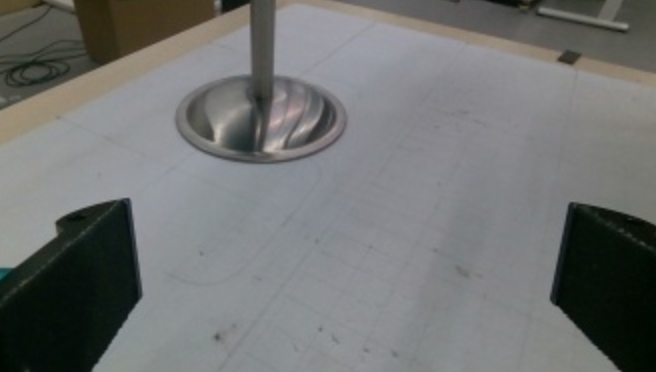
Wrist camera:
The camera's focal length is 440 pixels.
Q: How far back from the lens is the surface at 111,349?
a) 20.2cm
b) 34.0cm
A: a
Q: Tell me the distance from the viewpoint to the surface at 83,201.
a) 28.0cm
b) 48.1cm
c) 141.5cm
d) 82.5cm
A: a
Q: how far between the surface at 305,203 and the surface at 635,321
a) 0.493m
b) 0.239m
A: b
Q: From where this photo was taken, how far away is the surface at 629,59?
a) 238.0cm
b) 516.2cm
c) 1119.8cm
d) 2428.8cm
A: a
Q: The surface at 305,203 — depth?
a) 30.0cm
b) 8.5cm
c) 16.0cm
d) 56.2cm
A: a
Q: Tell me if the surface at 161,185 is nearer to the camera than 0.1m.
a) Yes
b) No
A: b
